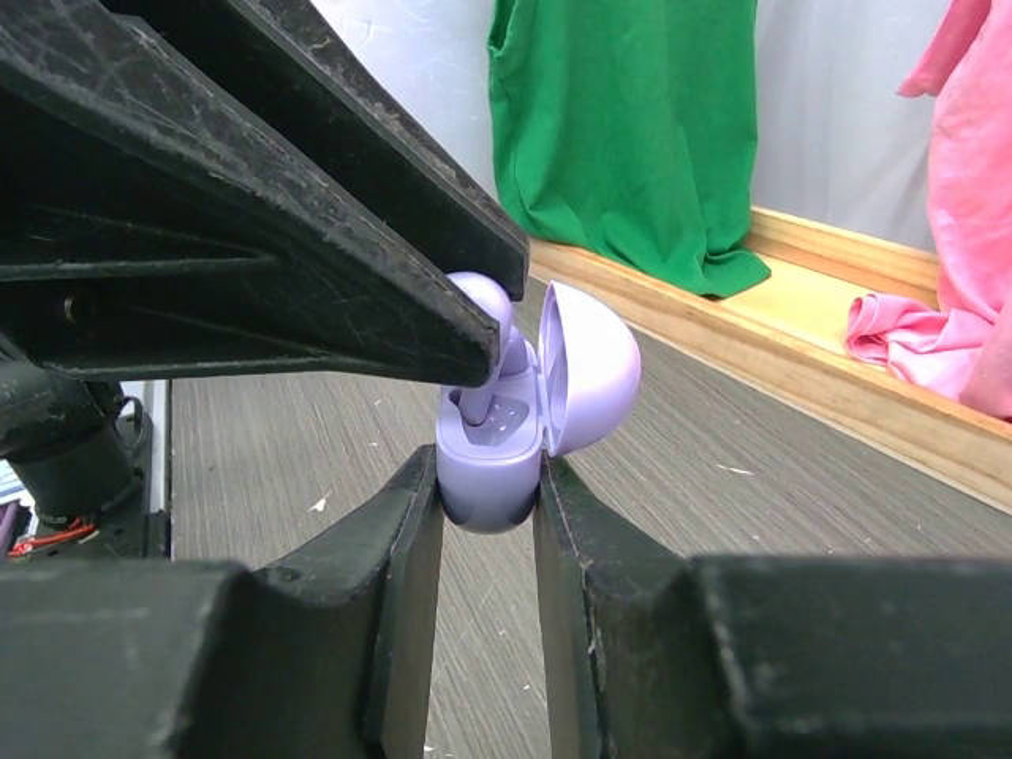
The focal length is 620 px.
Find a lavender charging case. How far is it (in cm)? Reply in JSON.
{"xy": [574, 391], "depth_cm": 10.6}
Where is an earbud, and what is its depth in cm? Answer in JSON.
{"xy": [479, 288], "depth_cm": 10.2}
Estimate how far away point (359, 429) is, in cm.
50.5
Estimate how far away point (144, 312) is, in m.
0.108
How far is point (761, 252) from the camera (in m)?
0.700
